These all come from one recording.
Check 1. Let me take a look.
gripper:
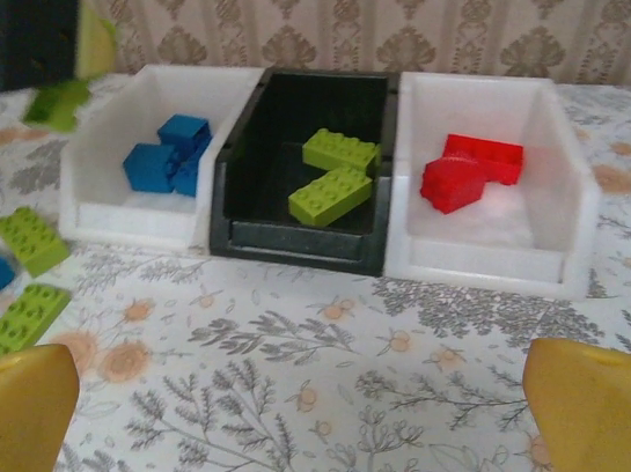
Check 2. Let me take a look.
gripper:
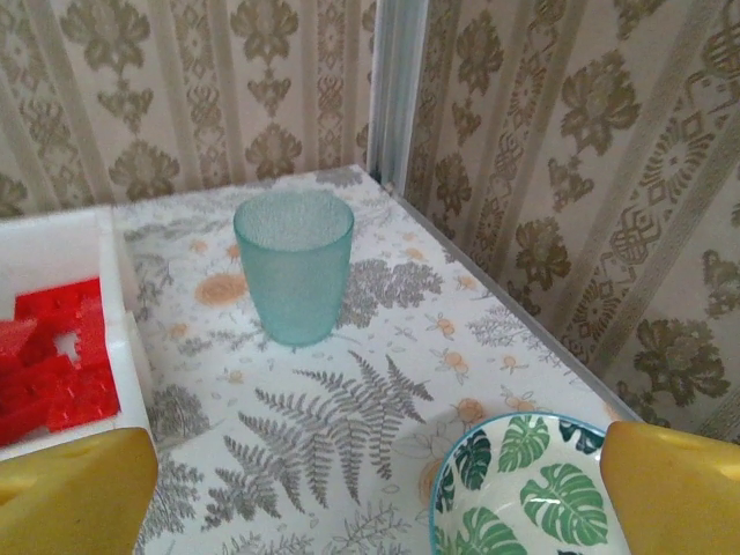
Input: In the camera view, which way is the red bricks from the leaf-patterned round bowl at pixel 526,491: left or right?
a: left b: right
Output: a: left
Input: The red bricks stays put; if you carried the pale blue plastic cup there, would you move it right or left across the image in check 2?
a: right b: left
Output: b: left
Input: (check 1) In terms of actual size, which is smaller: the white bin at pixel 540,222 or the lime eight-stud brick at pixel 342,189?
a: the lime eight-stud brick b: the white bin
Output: a: the lime eight-stud brick
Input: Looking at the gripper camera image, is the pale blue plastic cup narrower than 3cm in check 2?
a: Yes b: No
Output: b: No
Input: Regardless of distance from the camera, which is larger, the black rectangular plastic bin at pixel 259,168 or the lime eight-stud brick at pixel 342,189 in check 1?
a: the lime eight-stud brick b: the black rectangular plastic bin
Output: b: the black rectangular plastic bin
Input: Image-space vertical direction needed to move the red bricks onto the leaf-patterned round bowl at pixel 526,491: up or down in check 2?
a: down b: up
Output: a: down
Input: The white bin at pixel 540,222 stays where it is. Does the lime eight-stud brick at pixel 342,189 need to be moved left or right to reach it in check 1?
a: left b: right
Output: b: right
